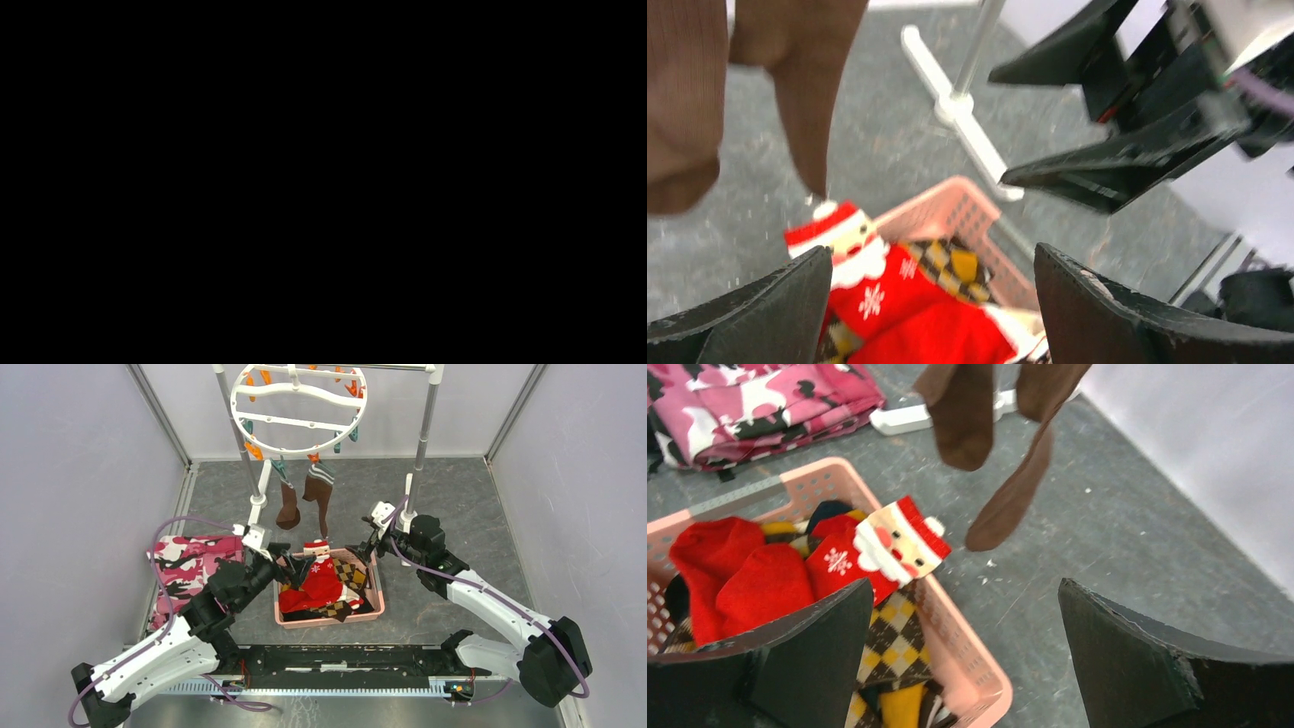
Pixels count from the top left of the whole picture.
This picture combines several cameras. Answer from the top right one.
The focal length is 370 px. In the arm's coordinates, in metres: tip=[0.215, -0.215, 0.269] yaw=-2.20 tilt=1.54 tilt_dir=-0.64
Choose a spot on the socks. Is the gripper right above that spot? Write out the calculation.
Socks: pixel (674, 128)
Going straight down, the gripper lands at: (867, 358)
Offset right in the image ≈ -0.137 m
Offset up in the image ≈ 0.087 m
Image right, in the arm's axes = (cos(yaw), sin(yaw)) = (cos(-2.20), sin(-2.20)) = (-0.589, -0.808)
Image up, in the arm's axes = (-sin(yaw), cos(yaw)) = (0.808, -0.589)
Move = offset right × image right + offset up × image up = -0.137 × (-0.589, -0.808) + 0.087 × (0.808, -0.589) = (0.151, 0.059) m
Target = tip + move = (0.215, -0.215) + (0.151, 0.059) = (0.366, -0.156) m
Length of the move = √(0.151² + 0.059²) = 0.162 m
Lined up (within 0.02 m)? 0.162 ≥ 0.02, so no
